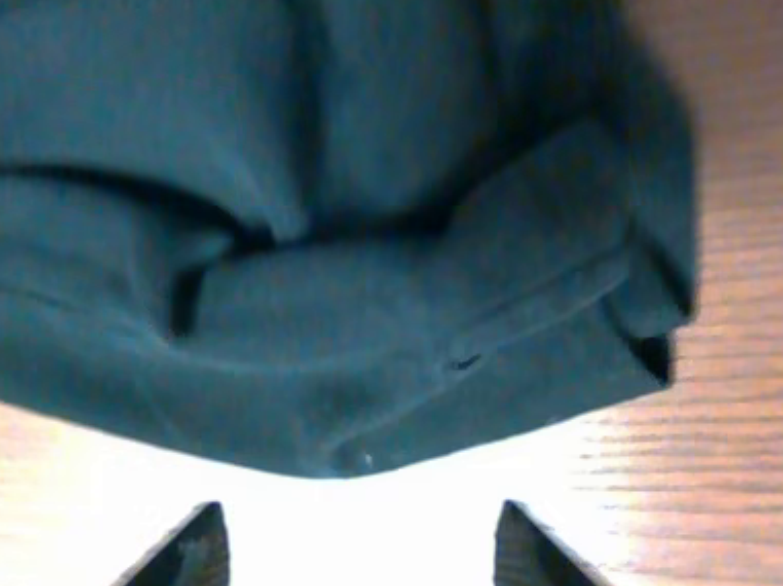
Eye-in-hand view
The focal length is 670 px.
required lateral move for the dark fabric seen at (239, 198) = Left
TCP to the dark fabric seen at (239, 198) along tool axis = 10.9 cm
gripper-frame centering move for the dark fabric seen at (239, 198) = 3.4 cm left, 2.2 cm up
